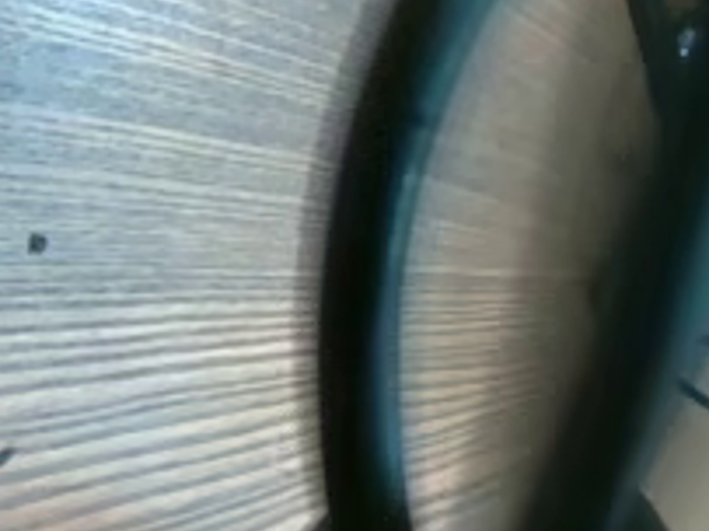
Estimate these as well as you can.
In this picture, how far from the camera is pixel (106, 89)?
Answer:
roughly 9.7 inches
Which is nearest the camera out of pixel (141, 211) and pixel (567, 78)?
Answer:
pixel (141, 211)
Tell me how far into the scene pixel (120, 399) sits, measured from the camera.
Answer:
roughly 12.2 inches
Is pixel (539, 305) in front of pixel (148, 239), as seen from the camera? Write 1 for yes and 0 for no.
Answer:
0
